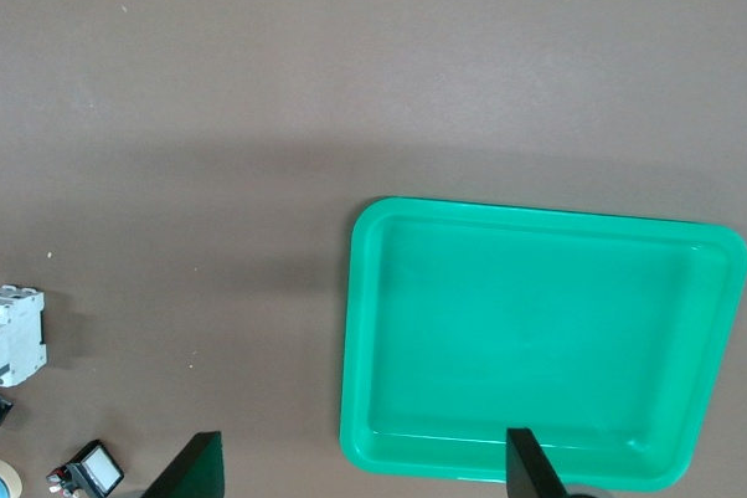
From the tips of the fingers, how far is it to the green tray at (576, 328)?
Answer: 32.8 centimeters
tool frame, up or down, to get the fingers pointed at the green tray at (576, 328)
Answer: down
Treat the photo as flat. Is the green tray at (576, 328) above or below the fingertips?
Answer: above
